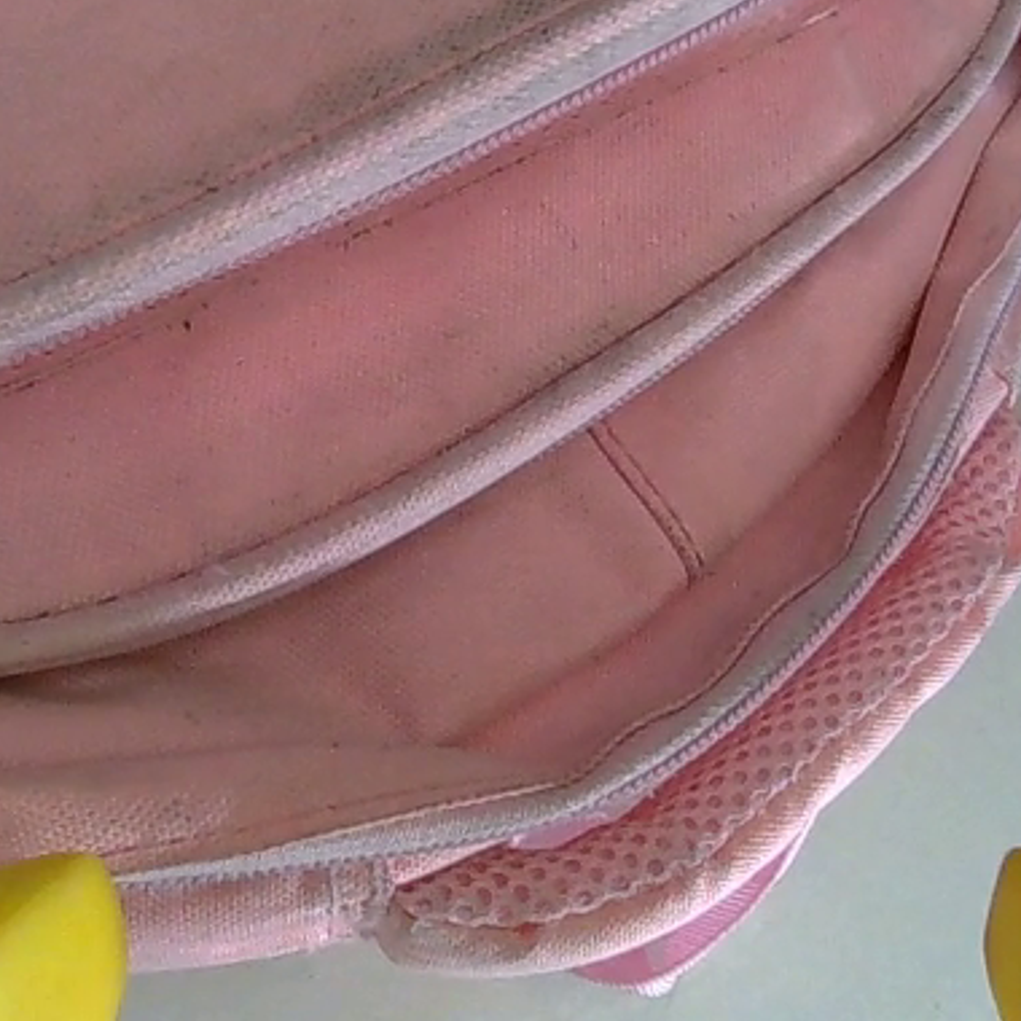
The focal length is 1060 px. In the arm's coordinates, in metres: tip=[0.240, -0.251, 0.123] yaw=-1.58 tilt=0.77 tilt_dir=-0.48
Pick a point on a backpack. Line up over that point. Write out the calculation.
Backpack: pixel (347, 409)
Spot straight below the gripper: (445, 861)
Error right in the picture ≈ -0.014 m
Error up in the picture ≈ 0.052 m
Picture right, in the arm's axes = (cos(yaw), sin(yaw)) = (cos(-1.58), sin(-1.58)) = (-0.009, -1.000)
Picture up, in the arm's axes = (-sin(yaw), cos(yaw)) = (1.000, -0.009)
Move = error right × picture right + error up × picture up = -0.014 × (-0.009, -1.000) + 0.052 × (1.000, -0.009) = (0.052, 0.014) m
New position = tip + move = (0.240, -0.251) + (0.052, 0.014) = (0.292, -0.237) m
Length of the move = √(0.052² + 0.014²) = 0.054 m
Lined up to begin with (within 0.02 m)? 0.054 ≥ 0.02, so no
